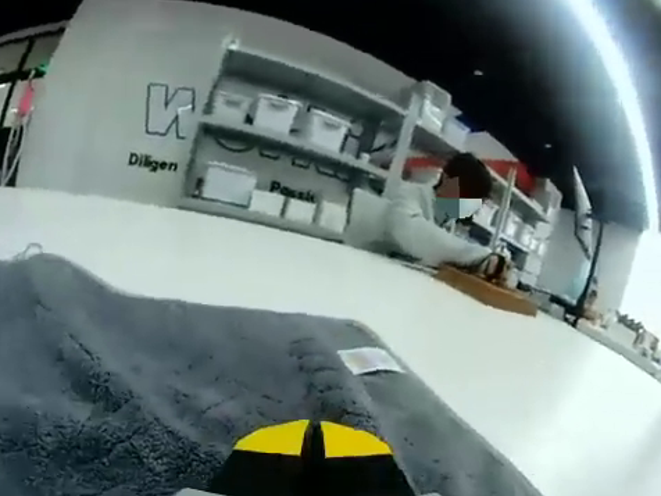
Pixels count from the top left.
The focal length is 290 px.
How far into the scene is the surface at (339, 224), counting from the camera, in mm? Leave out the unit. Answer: 2465
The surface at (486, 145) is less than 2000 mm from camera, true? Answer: Nope
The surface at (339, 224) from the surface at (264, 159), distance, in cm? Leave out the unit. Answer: 87.3
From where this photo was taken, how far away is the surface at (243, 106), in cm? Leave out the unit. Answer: 188.5
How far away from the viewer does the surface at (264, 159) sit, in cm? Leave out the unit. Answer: 247.0
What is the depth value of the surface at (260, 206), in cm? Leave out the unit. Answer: 211.6
